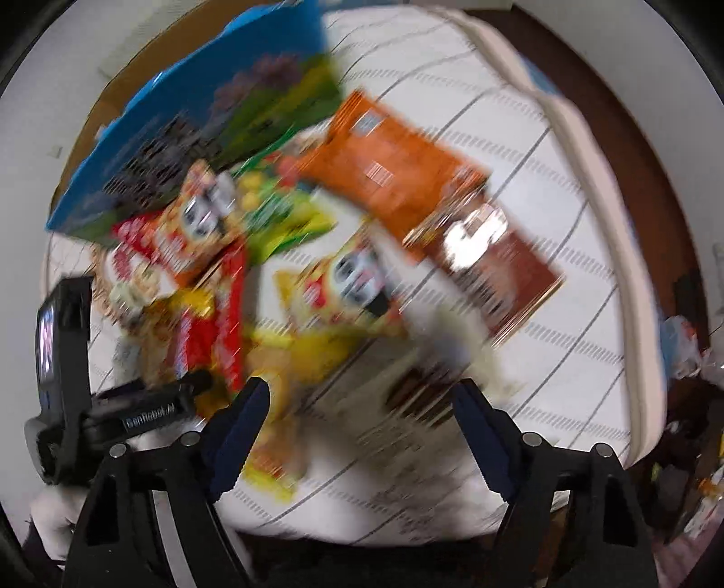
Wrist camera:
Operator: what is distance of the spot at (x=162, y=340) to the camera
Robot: about 20.7 centimeters
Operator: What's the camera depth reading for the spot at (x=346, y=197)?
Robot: about 18.9 centimeters
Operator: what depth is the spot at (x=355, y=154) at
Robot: about 18.2 centimeters
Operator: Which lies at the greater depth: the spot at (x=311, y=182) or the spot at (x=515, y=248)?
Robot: the spot at (x=311, y=182)
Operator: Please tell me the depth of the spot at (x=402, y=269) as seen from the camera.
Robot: about 17.7 centimeters
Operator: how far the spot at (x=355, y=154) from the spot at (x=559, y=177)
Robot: about 16.0 centimeters
